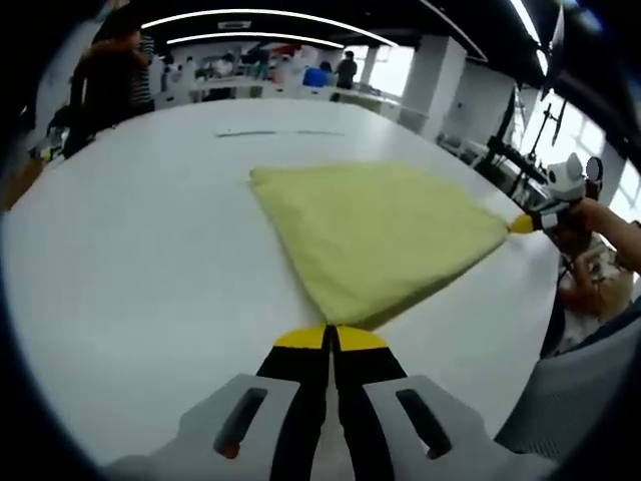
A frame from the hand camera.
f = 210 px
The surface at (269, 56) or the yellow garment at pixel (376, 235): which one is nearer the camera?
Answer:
The yellow garment at pixel (376, 235).
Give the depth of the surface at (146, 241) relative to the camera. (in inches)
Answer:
5.8 inches.
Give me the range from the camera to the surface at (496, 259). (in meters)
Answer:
0.228 meters.
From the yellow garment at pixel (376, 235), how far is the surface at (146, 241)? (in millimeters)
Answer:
224 millimeters.
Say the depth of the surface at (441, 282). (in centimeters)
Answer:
17.8 centimeters.
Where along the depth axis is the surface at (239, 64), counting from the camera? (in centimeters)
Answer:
394.1 centimeters.
